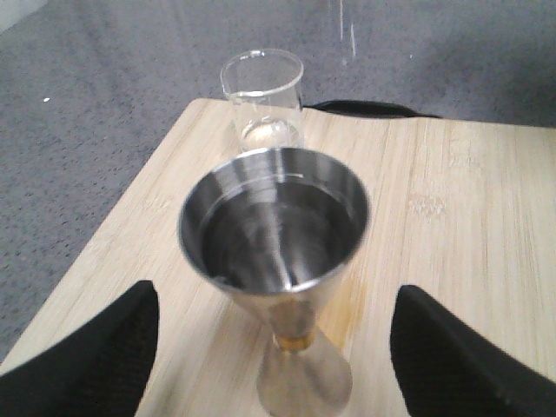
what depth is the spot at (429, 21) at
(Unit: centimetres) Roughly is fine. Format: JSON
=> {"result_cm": 44}
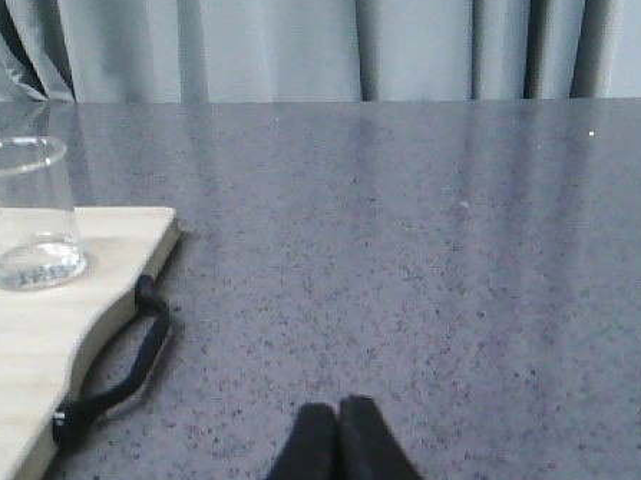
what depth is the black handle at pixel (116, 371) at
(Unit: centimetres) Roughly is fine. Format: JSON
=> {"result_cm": 30}
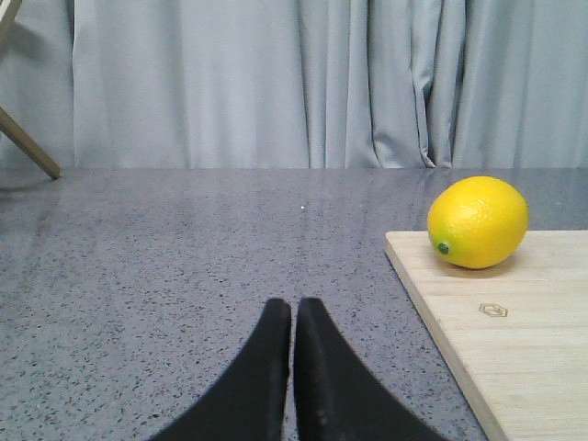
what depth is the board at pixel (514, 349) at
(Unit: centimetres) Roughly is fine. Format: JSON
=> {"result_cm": 26}
